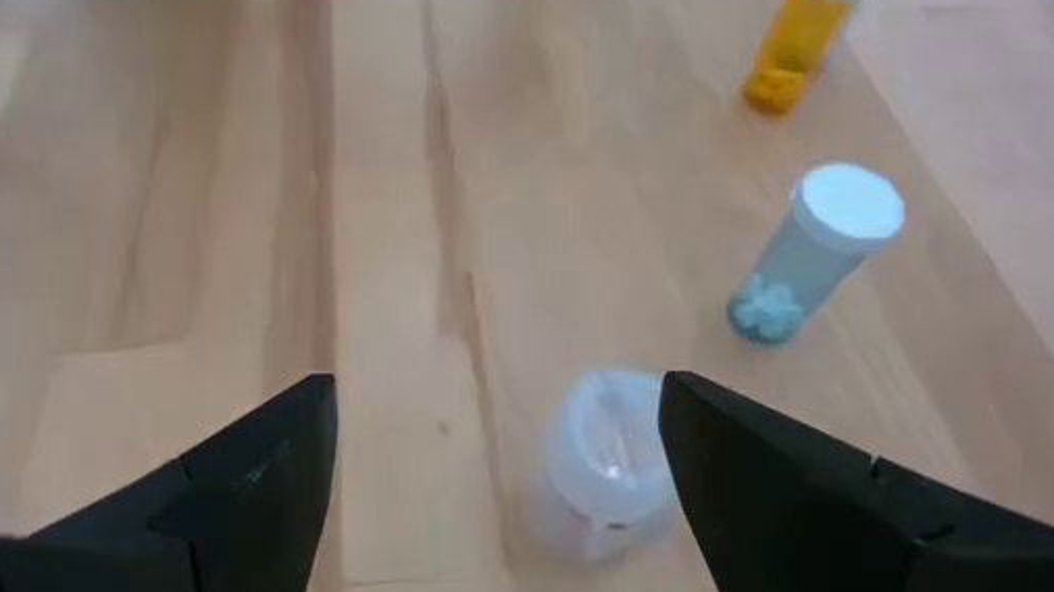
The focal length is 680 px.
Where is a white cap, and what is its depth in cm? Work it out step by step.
Position in the image: (848, 205)
Edge pixels: (812, 171), (884, 243)
Apparent size = √((884 - 812)² + (243 - 171)²) = 102 px
Physical size ≈ 2.6 cm
Distance from the camera = focal length · physical size / apparent size = 680 · 2.6 / 102 = 17.3 cm
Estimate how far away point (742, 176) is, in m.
0.26
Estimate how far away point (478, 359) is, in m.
0.22
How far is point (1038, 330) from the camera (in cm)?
22.5
